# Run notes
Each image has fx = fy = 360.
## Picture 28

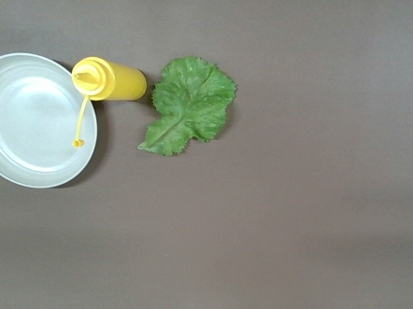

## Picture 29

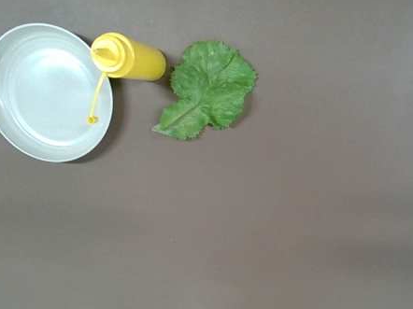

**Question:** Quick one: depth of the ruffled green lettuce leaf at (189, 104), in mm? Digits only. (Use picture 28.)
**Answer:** 530

